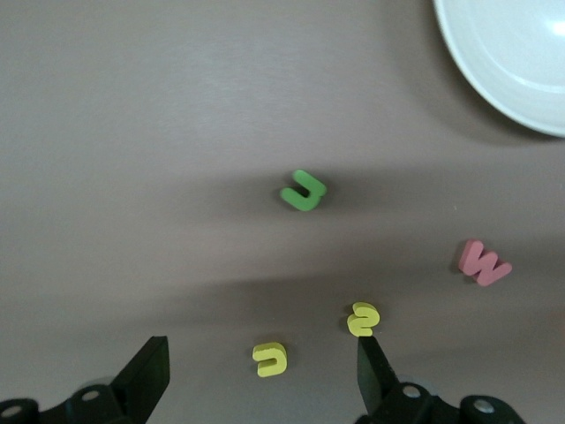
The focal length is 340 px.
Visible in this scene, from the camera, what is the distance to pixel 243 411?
27.4 centimetres

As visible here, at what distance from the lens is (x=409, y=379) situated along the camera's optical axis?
0.267 metres

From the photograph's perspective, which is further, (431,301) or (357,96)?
(431,301)

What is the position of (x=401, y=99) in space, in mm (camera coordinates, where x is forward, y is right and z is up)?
(220, 75, 75)

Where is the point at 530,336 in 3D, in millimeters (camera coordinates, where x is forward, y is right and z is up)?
(259, 187, -92)

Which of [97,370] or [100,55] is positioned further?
[97,370]

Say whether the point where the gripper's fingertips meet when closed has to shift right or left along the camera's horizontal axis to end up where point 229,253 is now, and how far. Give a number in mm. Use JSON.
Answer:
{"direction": "left", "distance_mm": 29}

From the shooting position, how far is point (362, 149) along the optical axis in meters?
0.227

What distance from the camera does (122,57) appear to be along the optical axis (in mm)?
215

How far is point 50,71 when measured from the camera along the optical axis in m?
0.218

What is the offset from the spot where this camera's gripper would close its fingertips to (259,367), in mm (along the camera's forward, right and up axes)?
(94, -10, -52)

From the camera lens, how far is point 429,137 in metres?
0.226

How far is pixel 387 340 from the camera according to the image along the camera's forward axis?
259 millimetres

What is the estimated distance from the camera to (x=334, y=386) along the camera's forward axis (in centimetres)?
26.9

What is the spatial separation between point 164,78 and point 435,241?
0.214m

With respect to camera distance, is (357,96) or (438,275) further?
(438,275)

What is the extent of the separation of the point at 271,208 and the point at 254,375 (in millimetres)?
134

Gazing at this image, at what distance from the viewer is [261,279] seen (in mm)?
248

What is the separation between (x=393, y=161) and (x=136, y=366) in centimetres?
18.8

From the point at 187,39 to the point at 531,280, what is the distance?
291 mm

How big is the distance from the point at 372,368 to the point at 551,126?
189mm

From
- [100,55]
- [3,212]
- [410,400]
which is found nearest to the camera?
[410,400]

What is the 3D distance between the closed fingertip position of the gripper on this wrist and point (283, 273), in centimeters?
8.6

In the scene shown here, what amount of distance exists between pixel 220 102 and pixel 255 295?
0.449 feet

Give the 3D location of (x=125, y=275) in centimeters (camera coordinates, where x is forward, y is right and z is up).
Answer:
(24.8, -11.6, -4.3)

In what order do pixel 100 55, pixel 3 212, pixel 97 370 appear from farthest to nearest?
pixel 97 370
pixel 3 212
pixel 100 55

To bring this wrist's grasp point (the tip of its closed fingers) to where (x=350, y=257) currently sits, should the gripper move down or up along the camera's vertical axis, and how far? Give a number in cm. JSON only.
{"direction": "up", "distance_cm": 3.3}
